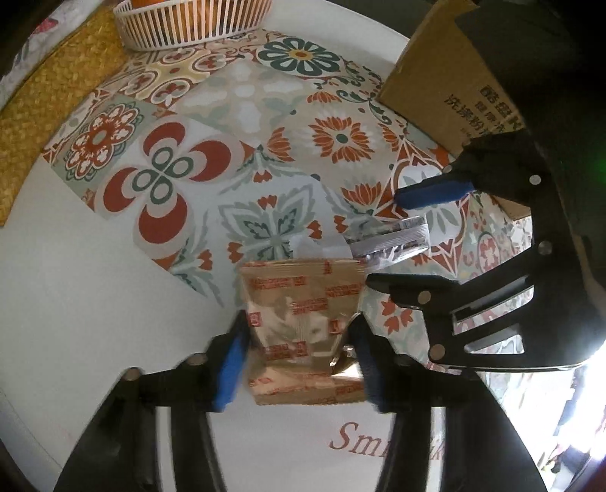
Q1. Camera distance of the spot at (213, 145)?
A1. Approximately 143 mm.

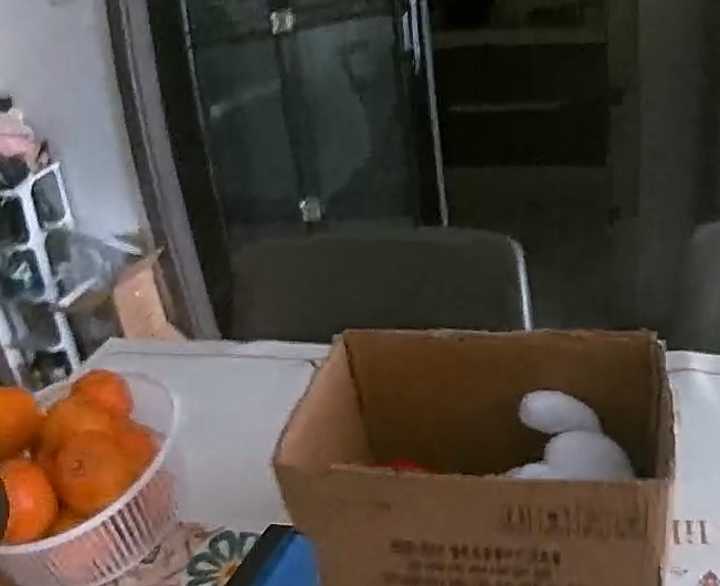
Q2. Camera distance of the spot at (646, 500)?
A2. Approximately 322 mm.

